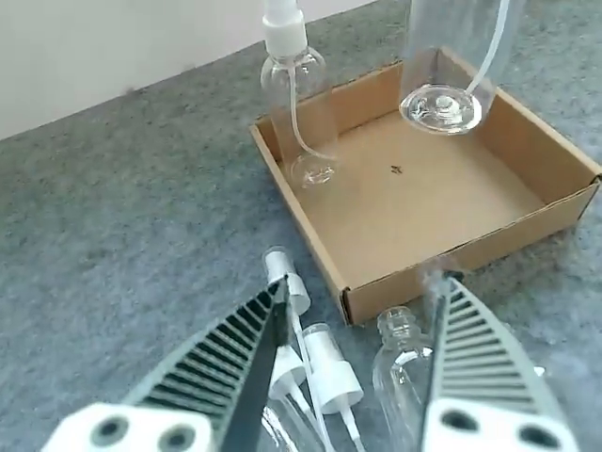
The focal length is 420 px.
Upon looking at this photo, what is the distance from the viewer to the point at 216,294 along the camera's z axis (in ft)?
0.882

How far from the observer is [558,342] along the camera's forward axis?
21.4 centimetres

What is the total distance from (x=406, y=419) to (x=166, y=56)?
1.265ft

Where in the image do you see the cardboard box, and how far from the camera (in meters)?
(557, 208), 0.223 meters

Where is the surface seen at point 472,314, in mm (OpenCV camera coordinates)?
(43, 22, 106)

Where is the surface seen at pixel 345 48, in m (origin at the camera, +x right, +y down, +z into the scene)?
(0.043, -0.168, 0.406)

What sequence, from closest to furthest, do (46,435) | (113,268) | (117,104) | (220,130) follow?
1. (46,435)
2. (113,268)
3. (220,130)
4. (117,104)

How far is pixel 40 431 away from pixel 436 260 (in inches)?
9.26

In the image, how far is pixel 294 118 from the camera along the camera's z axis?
26.6cm

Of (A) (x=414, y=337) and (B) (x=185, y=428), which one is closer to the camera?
(B) (x=185, y=428)

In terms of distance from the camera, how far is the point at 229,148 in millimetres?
352

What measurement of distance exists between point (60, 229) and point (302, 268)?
0.198m

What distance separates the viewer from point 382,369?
0.731 ft

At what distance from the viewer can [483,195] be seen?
27.4 cm

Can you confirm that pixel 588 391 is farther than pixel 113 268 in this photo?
No

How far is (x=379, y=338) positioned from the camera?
0.233 m

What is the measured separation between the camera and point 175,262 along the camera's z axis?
0.290m

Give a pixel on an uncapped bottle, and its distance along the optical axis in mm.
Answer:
(403,362), 222 mm

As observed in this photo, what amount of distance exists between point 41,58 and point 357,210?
325 millimetres
